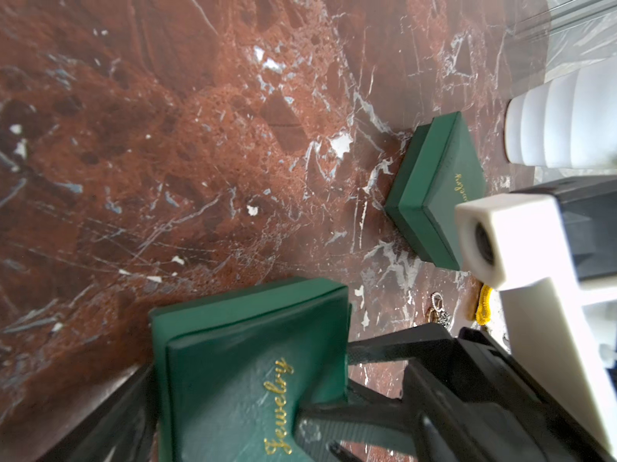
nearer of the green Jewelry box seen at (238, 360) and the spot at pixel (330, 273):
the green Jewelry box seen at (238, 360)
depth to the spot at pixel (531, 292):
10 cm
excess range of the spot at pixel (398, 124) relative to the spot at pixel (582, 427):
12 cm
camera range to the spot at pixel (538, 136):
37 cm
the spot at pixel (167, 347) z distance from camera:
8 cm
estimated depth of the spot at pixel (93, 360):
9 cm
